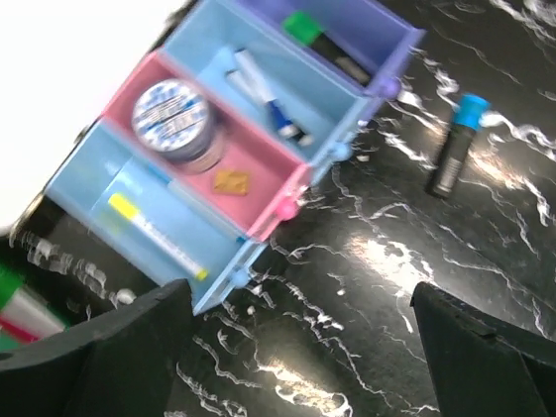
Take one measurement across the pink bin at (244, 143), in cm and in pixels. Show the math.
True span: about 18.3 cm
Opposite edges: (124, 84), (297, 213)
Span in pixels = sqrt((297 - 124)^2 + (213 - 84)^2) = 216 px
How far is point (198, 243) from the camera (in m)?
0.381
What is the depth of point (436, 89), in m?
0.398
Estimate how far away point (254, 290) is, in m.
0.381
